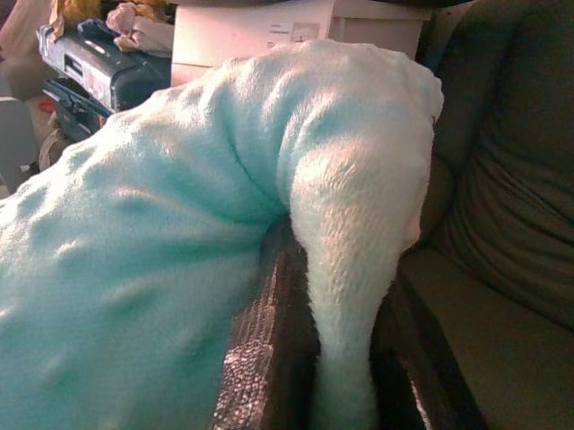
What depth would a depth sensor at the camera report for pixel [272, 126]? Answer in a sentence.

Pixel [272, 126] appears at a camera distance of 3.6 inches.

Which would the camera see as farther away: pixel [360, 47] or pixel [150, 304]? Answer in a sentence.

Between pixel [360, 47] and pixel [150, 304], the more distant from the lens is pixel [360, 47].

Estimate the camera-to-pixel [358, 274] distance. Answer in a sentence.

The distance from the camera to pixel [358, 274] is 2.4 inches.

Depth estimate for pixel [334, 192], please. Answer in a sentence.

Pixel [334, 192] appears at a camera distance of 2.6 inches.

